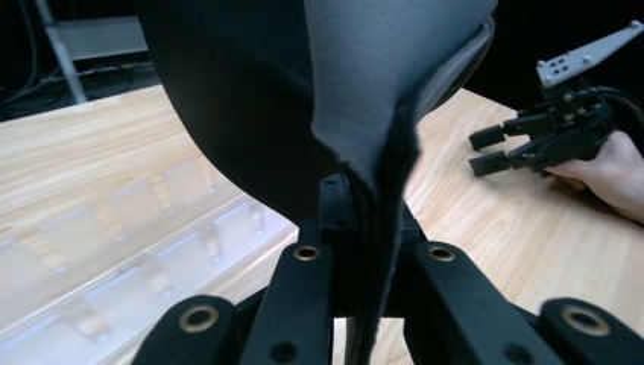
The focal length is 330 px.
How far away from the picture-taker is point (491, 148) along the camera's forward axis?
514 mm

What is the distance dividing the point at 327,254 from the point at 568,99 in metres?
0.427

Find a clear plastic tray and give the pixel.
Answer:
(129, 234)

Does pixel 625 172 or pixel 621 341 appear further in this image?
pixel 625 172

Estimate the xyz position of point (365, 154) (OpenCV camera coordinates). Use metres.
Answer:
(0.009, -0.006, 0.068)

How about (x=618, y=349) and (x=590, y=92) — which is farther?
(x=590, y=92)

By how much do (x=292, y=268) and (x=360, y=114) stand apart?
0.035 meters

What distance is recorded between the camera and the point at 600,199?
45.3 centimetres

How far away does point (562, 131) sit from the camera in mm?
390

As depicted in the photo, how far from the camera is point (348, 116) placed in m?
0.065

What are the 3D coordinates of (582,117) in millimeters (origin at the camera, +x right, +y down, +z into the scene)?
(299, -75, 376)

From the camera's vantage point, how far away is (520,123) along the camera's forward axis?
1.464 ft

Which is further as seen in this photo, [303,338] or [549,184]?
[549,184]

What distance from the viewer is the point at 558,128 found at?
1.303 ft

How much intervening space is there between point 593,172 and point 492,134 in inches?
5.31

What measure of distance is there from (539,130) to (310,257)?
46.1cm

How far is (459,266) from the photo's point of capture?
0.070m

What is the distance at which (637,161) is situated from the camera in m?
0.382
